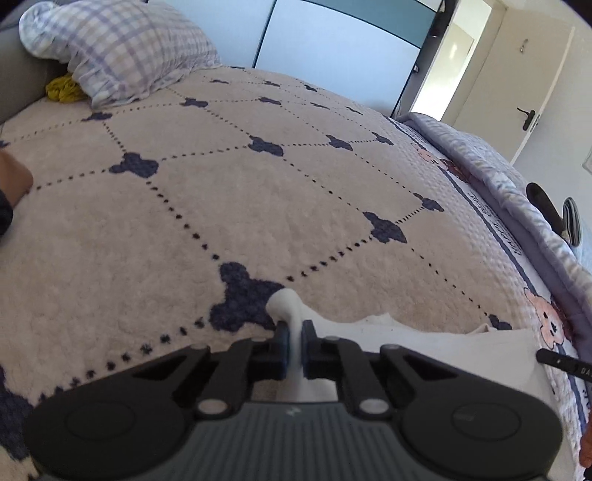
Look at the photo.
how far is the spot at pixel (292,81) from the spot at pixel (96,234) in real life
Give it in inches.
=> about 40.5 in
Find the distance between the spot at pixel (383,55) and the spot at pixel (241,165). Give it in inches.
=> about 58.8 in
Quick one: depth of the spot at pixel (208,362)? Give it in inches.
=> about 3.5 in
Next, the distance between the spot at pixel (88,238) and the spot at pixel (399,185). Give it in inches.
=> about 19.1 in
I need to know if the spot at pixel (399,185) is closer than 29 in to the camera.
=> yes
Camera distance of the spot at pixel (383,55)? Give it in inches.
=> about 47.6 in
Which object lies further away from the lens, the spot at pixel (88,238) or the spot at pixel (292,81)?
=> the spot at pixel (292,81)
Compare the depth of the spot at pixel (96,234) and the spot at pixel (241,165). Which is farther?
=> the spot at pixel (241,165)
